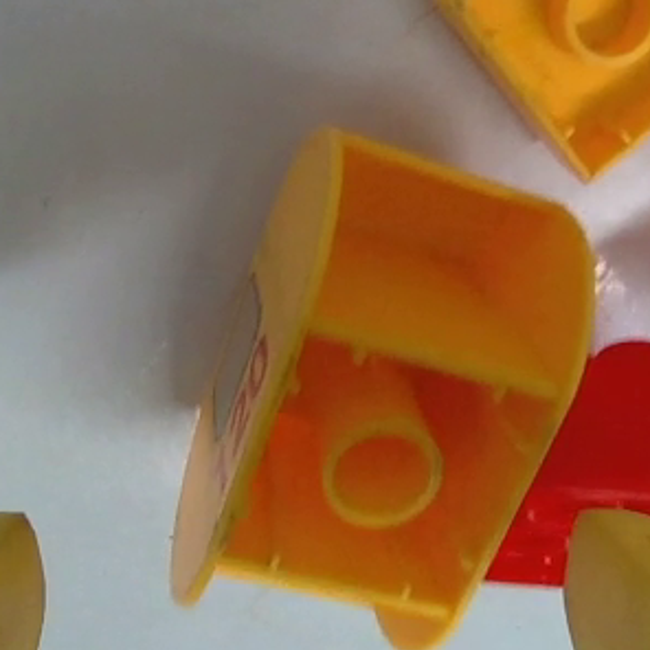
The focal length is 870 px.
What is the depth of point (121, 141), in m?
0.121
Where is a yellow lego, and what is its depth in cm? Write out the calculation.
Pixel: (402, 258)
Edges: (318, 591), (469, 176)
Size in the image = √((469 - 318)² + (591 - 176)²) = 442 px
Real size ≈ 5.1 cm
Distance = focal length × real size / size in the image = 870 × 5.1 / 442 = 10.0 cm
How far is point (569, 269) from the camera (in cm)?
9.7
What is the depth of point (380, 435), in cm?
9.6
